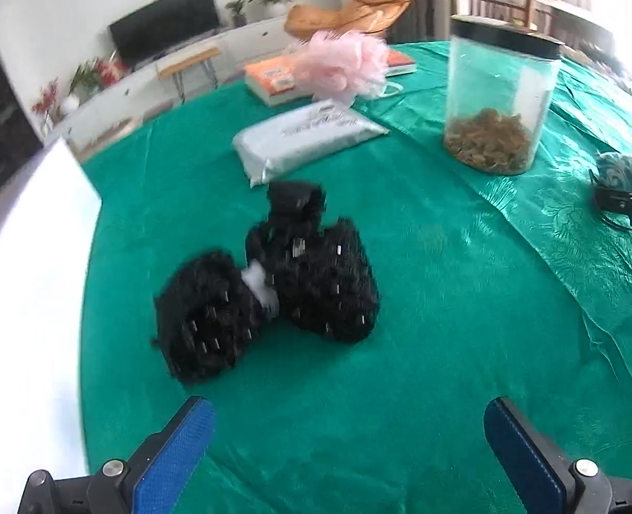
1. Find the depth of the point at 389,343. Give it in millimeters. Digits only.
149
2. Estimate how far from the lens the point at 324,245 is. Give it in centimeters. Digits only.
15.1
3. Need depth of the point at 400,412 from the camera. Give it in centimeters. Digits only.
12.7
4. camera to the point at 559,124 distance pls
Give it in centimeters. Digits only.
27.0
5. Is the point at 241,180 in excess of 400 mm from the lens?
No
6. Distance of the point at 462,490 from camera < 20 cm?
Yes
